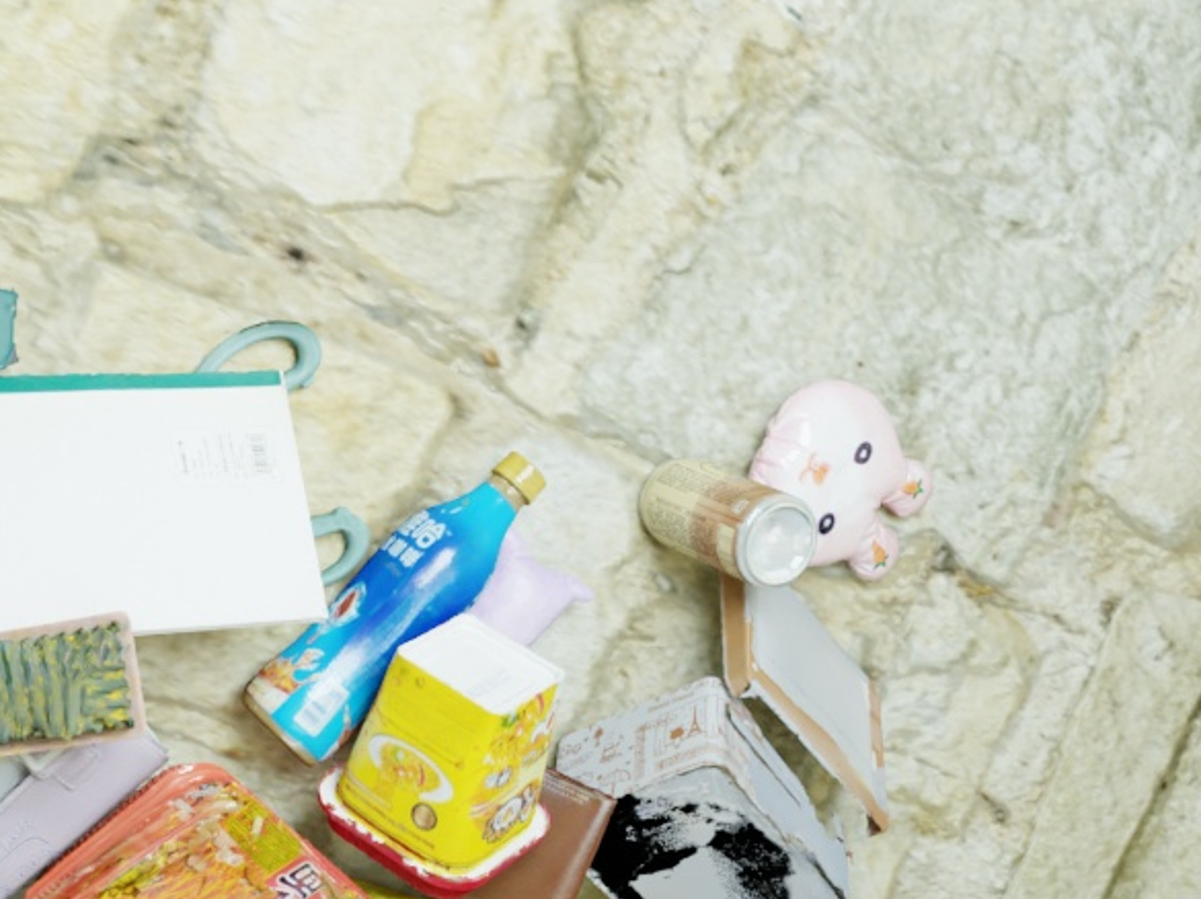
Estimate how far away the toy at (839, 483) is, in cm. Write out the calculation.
Edge pixels: (782, 403), (895, 561)
True size ≈ 12.6 cm
Size in pixels = √((895 - 782)² + (561 - 403)²) = 194 px
Focal length ≈ 1880 px
Depth = focal length × true size / size in pixels = 1880 × 12.6 / 194 = 122.1 cm
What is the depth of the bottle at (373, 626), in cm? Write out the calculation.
Edge pixels: (533, 465), (273, 735)
True size ≈ 22.0 cm
Size in pixels = √((533 - 273)² + (735 - 465)²) = 375 px
Depth = focal length × true size / size in pixels = 1880 × 22.0 / 375 = 110.3 cm
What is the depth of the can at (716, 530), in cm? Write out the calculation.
Edge pixels: (640, 489), (813, 554)
True size ≈ 11.3 cm
Size in pixels = √((813 - 640)² + (554 - 489)²) = 185 px
Depth = focal length × true size / size in pixels = 1880 × 11.3 / 185 = 114.8 cm
